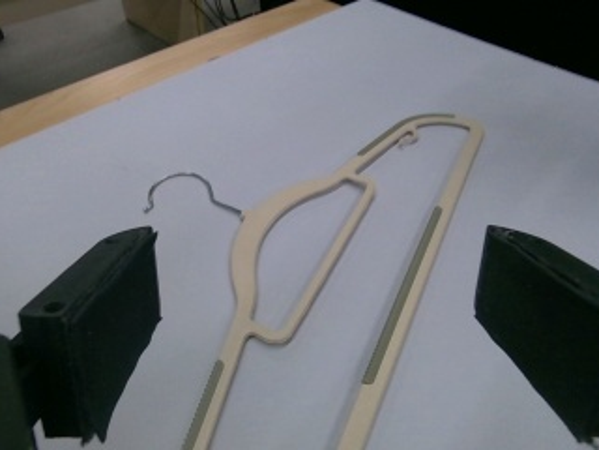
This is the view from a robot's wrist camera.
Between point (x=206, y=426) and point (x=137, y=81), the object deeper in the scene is point (x=137, y=81).
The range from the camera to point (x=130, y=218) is 28.8 centimeters.
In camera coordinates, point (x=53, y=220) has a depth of 28.3 centimeters.
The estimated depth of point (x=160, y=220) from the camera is 28.9 centimeters.
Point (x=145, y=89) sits 40.2 centimeters from the camera.
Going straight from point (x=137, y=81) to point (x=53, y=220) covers 23.1 centimeters.
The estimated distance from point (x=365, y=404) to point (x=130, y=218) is 20.0 centimeters.
